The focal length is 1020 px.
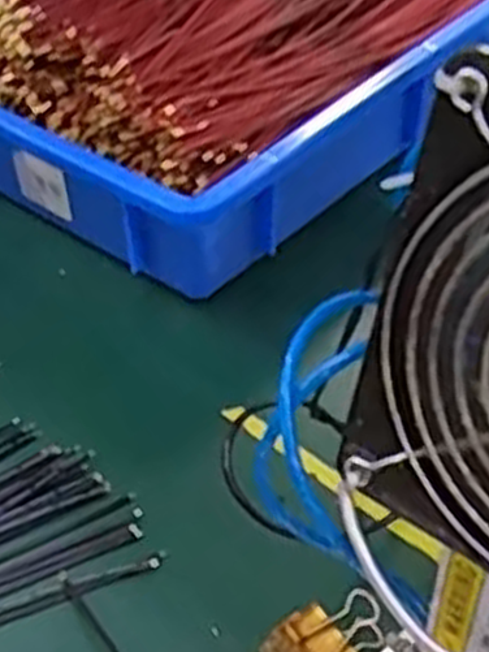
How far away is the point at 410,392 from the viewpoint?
26.8cm

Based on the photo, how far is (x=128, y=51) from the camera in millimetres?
611

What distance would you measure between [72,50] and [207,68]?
8.3 cm

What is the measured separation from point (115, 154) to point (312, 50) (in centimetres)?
14.3

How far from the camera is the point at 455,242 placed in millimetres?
248

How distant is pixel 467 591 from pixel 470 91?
138mm

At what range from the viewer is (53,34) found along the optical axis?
2.029 ft

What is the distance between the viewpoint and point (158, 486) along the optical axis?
498 mm

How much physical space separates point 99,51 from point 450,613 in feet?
1.399

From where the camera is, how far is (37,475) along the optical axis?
0.500 meters

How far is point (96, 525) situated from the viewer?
481 mm

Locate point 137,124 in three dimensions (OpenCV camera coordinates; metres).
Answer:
(-0.063, -0.117, 0.598)

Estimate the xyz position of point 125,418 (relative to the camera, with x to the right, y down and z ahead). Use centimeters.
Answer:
(-6.3, 4.9, 53.1)

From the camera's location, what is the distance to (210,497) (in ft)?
1.589

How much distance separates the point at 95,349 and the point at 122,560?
0.515ft

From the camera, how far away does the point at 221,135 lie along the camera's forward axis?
59.0cm

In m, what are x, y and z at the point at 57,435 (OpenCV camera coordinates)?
(-0.098, 0.057, 0.523)
